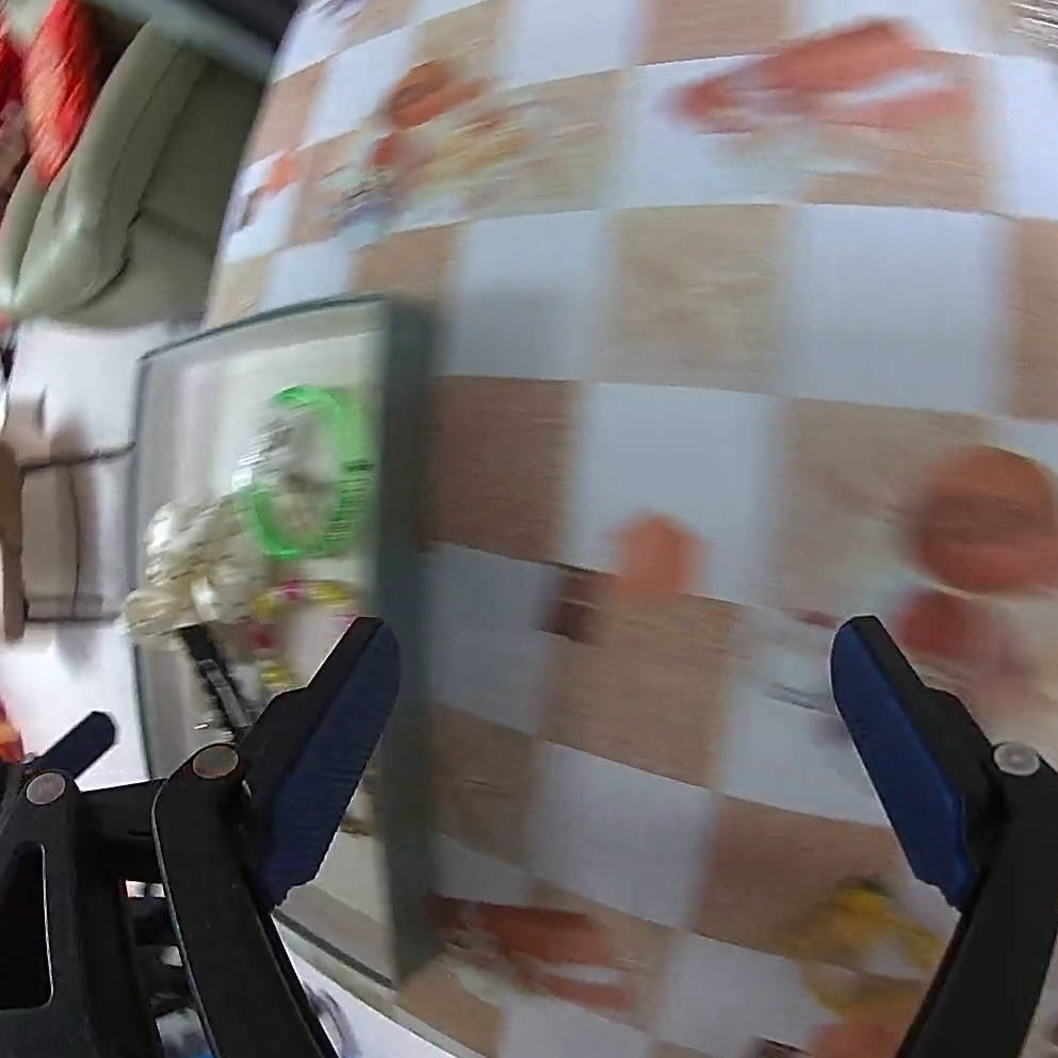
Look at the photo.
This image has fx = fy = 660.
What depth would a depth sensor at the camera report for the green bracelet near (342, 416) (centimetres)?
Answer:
26.0
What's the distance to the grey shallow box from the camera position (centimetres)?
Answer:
32.6
